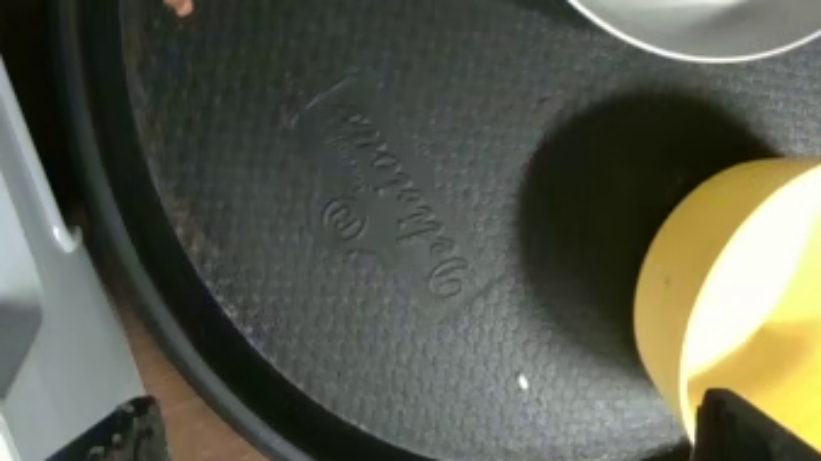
(1) In the approach direction, what's the distance between the fingertips and the yellow bowl located at (805,292)? Roughly is fine.
Solution: Around 18 centimetres.
(2) Should the end effector go left or right so it's aligned with the yellow bowl located at (805,292)?
Solution: Right.
